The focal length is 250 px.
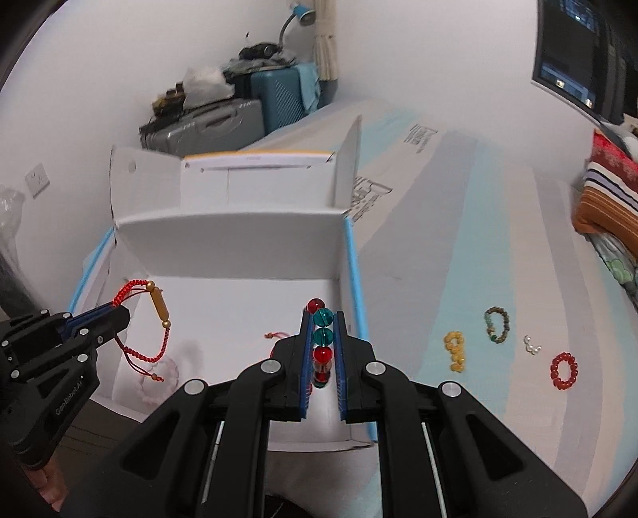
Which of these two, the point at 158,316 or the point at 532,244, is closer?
the point at 158,316

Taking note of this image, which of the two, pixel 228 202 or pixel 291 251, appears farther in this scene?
pixel 228 202

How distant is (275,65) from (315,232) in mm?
994

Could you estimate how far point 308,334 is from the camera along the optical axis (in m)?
0.099

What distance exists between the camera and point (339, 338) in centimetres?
9.7

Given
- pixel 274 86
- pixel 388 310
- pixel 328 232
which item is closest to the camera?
pixel 328 232

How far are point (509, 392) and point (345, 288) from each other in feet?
0.920

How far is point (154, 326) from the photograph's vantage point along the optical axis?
0.946ft

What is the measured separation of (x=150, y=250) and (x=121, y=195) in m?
0.103

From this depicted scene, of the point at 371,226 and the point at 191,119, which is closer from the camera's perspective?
the point at 371,226

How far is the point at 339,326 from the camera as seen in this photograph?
106 mm

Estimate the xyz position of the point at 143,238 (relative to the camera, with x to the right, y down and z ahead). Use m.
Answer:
(-0.263, -0.032, 0.282)

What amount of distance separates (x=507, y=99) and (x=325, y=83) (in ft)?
3.064

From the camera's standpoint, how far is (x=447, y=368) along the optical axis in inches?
10.54

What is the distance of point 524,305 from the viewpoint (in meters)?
0.335

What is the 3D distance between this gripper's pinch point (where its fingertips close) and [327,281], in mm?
228

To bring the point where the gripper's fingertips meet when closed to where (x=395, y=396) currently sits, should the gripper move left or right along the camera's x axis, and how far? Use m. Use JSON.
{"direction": "right", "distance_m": 0.019}

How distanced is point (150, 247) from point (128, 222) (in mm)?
54

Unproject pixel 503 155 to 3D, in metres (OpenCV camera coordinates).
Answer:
(0.795, -0.469, 0.812)

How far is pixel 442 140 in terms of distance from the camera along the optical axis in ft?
2.762

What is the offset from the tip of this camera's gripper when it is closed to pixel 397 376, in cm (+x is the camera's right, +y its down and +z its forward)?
(2.1, 0.0, -6.0)

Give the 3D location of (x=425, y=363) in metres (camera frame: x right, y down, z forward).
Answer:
(0.126, 0.132, 0.274)

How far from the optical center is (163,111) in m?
0.598

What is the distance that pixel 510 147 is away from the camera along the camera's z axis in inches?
32.71

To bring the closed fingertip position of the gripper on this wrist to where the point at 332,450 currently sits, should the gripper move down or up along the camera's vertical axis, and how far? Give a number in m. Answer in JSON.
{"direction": "down", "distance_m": 0.086}

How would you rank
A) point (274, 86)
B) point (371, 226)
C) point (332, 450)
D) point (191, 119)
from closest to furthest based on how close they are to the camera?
point (332, 450) → point (371, 226) → point (191, 119) → point (274, 86)

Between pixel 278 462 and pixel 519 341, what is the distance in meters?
0.379
